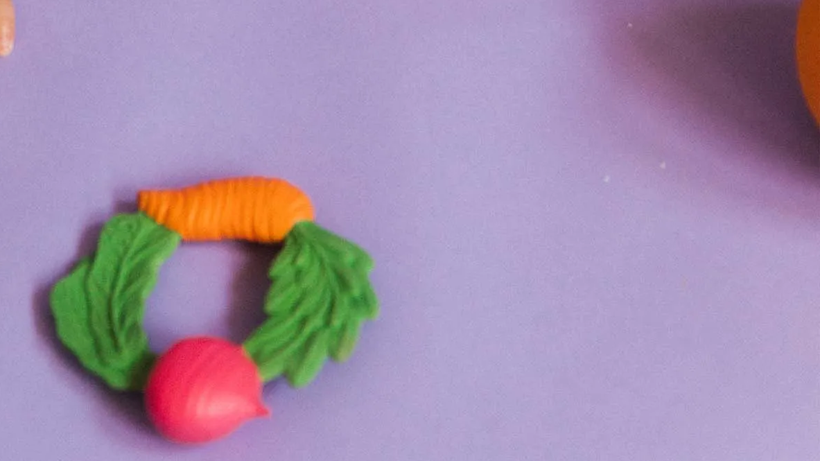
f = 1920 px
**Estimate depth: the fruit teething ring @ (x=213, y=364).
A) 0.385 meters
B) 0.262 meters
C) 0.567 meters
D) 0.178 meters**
C) 0.567 meters

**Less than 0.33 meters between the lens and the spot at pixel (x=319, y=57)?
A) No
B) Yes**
A) No

